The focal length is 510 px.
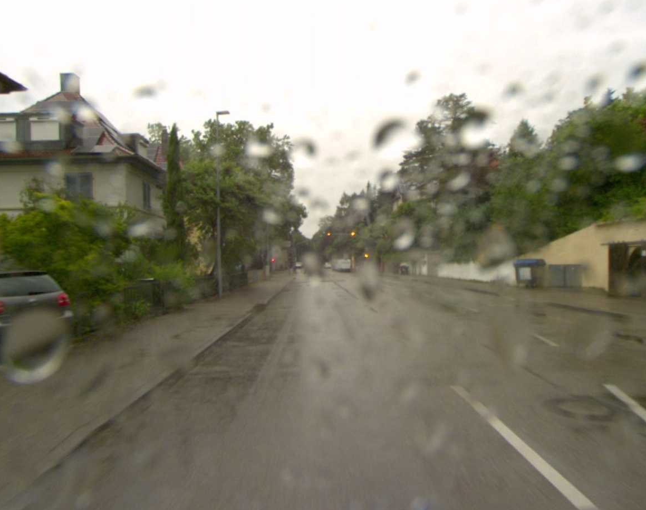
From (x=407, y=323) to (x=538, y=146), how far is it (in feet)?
160

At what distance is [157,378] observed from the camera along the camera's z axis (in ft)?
24.5

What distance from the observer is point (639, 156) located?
2311 cm

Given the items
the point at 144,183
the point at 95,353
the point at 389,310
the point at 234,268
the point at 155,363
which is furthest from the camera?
the point at 234,268

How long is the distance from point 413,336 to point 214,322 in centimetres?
573

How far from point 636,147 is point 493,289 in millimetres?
10532

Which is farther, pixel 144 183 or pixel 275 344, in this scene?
pixel 144 183

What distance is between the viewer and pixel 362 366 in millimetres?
8691

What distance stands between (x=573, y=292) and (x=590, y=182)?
5338 millimetres

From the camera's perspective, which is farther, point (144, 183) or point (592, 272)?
point (144, 183)

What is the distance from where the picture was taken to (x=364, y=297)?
25.2 m

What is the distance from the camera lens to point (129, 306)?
12660mm

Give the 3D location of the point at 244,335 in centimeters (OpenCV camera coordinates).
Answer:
(-188, 193, 1204)

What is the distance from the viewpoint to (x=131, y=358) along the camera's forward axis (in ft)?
29.6

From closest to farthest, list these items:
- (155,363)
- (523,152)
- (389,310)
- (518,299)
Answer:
(155,363) → (389,310) → (518,299) → (523,152)

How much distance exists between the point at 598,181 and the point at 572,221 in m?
2.88

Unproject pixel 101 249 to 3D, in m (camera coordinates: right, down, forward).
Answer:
(-5.32, -0.12, 12.16)

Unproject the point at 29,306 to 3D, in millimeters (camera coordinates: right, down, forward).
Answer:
(-4613, 819, 7943)

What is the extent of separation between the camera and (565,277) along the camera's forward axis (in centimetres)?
2495

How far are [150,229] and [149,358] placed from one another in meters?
18.5

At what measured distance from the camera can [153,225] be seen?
26854 mm

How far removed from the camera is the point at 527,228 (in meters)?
26.2

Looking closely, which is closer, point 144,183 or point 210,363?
point 210,363
